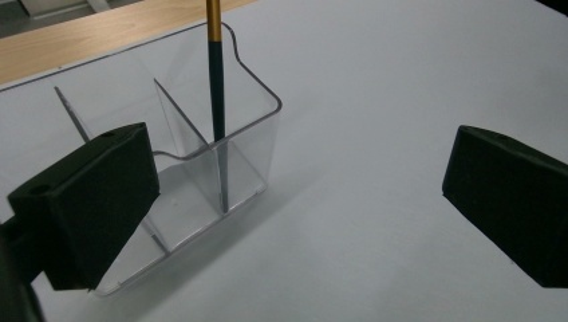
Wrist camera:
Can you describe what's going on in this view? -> A pair of open black gripper jaws hovers over a white surface. To the left is a clear plastic container with dividers, and a slim dark stick with a gold-coloured upper part stands in it. A strip of light wood is visible toward the top left.
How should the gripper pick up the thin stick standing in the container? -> Close the jaws gently around its upper part and lift it straight up so it clears the container's walls.
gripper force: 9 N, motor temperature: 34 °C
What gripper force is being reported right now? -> The gripper force is reported as 9 N.
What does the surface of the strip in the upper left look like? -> Light brown wood grain
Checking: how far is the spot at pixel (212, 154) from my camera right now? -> 13 cm.
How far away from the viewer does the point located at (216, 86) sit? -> 16 cm.
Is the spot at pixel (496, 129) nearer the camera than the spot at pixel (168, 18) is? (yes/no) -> Yes.
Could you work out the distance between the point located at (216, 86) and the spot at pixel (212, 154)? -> 5 cm.
